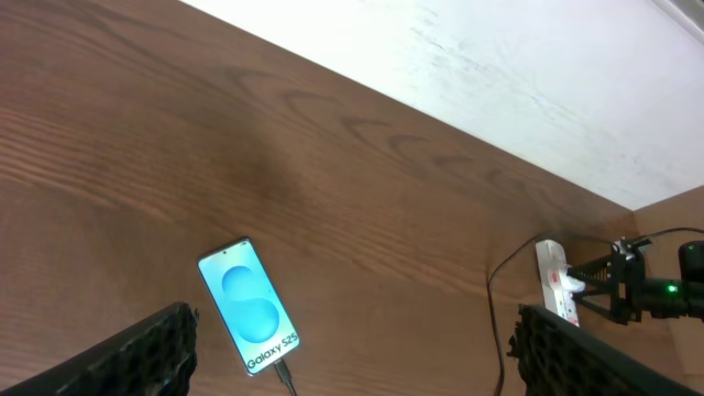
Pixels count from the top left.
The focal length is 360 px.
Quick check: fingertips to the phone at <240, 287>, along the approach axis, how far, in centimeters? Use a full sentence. In the gripper's forward direction, the gap from the tips to the phone at <240, 287> measures 26.3 cm.
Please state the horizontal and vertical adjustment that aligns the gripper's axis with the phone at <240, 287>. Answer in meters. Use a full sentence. To center the phone at <240, 287> on the tool axis, the gripper moves 0.136 m to the left and 0.210 m down.
